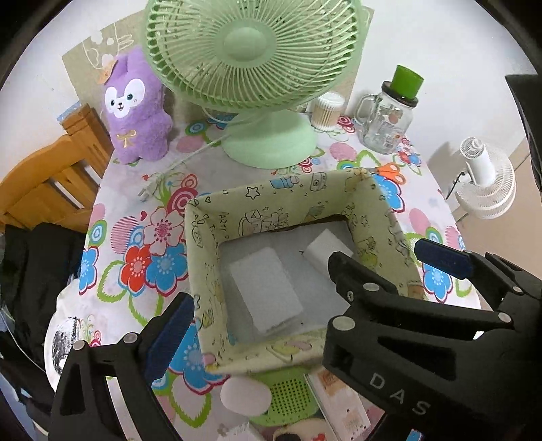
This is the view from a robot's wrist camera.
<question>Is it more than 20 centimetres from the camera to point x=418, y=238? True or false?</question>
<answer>True</answer>
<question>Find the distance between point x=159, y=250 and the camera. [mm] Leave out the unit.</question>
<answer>260</answer>
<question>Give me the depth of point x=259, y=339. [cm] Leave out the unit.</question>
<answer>20.3</answer>
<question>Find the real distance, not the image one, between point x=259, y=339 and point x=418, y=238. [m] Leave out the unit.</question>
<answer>0.289</answer>
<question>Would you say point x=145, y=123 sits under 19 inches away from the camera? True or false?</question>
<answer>True</answer>
